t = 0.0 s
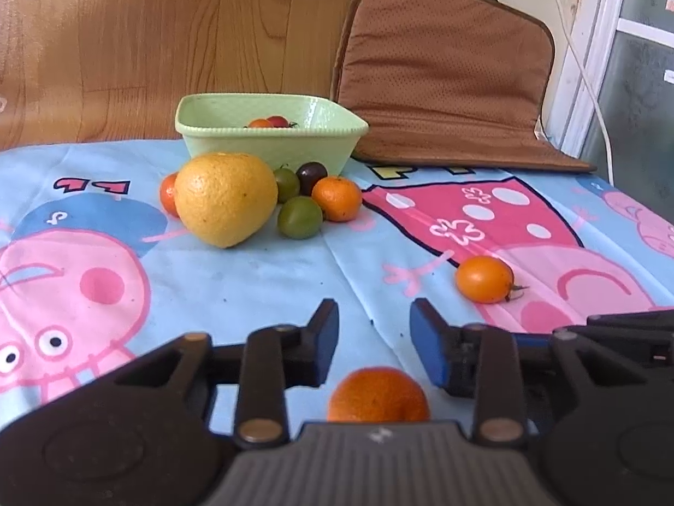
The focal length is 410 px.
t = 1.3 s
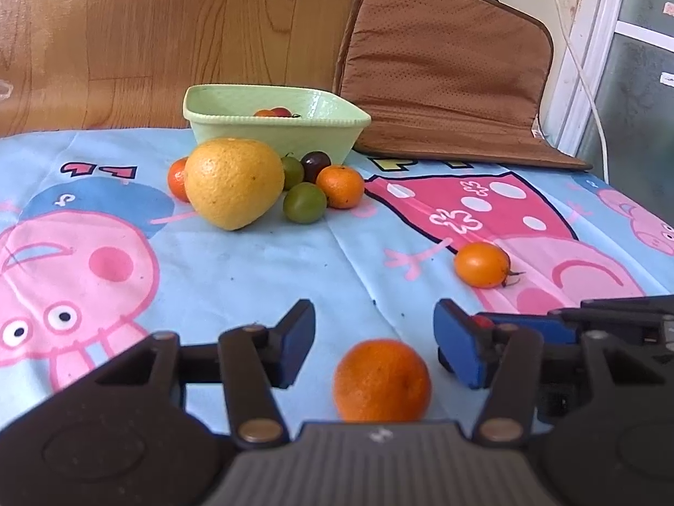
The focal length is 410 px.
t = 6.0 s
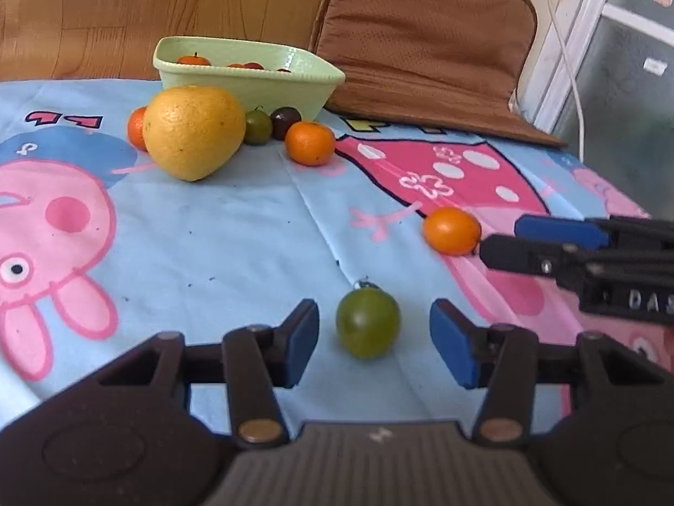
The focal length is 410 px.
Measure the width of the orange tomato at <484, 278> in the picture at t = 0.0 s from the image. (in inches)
approx. 1.5 inches

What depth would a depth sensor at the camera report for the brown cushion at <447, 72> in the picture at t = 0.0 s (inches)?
approx. 21.9 inches

